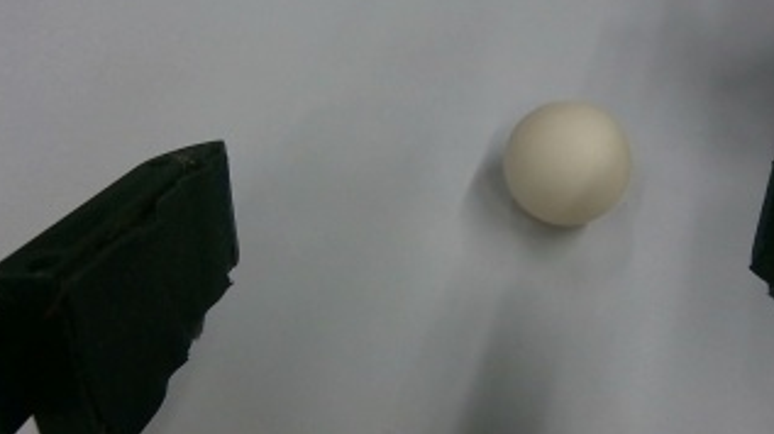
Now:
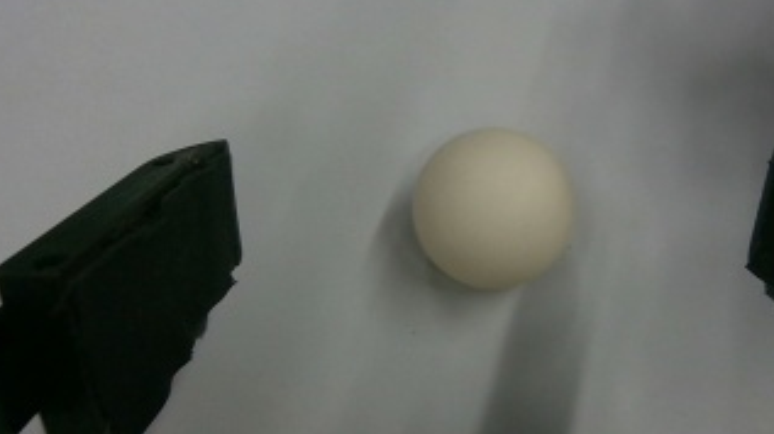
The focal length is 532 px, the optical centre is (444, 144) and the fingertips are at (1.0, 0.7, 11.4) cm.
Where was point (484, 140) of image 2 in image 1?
[560, 110]
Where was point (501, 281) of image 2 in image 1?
[572, 221]
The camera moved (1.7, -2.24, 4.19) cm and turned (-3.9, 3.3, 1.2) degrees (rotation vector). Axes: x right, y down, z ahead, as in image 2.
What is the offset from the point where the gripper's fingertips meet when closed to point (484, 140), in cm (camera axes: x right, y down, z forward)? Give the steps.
Same point in image 1: (560, 110)
Lens distortion: small
Without the rotation = (560, 110) rotated by (3.9, -3.3, -1.2) degrees = (528, 72)
Shift in y = 72 − 140 = -68 px
Pixels from centre = 72 − 144 = -72 px
Depth = (focal length × move down − pixels from centre × move ahead) ÷ shift = (532 × (-2.24) − (-72) × 4.19) ÷ (-68) = (-1191.68 − (-301.68)) ÷ (-68) = -890 ÷ (-68) = 13.1 cm
Right of the camera = (x − centre x) × depth ÷ focal length = (484 − 444) × 13.1 ÷ 532 = 1.0 cm
Down from the camera = (y − centre y) × depth ÷ focal length = (140 − 144) × 13.1 ÷ 532 = -0.1 cm
Offset = (right, down, depth) − fingertips = (1.0, -0.1, 13.1) − (1.0, 0.7, 11.4) = (0.0, -0.8, 1.7) cm
Between the fingers? no
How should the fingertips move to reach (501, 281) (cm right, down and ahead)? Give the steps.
Same point in image 1: (572, 221)
Lens distortion: small
Without the rotation = (572, 221) rotated by (3.9, -3.3, -1.2) degrees = (540, 181)
Shift in y = 181 − 281 = -100 px
Pixels from centre = 181 − 144 = 37 px
Depth = (focal length × move down − pixels from centre × move ahead) ÷ shift = (532 × (-2.24) − 37 × 4.19) ÷ (-100) = (-1191.68 − 155.03) ÷ (-100) = -1346.71 ÷ (-100) = 13.5 cm
Right of the camera = (x − centre x) × depth ÷ focal length = (501 − 444) × 13.5 ÷ 532 = 1.4 cm
Down from the camera = (y − centre y) × depth ÷ focal length = (281 − 144) × 13.5 ÷ 532 = 3.5 cm
Offset = (right, down, depth) − fingertips = (1.4, 3.5, 13.5) − (1.0, 0.7, 11.4) = (0.4, 2.8, 2.1) cm
Between the fingers? no
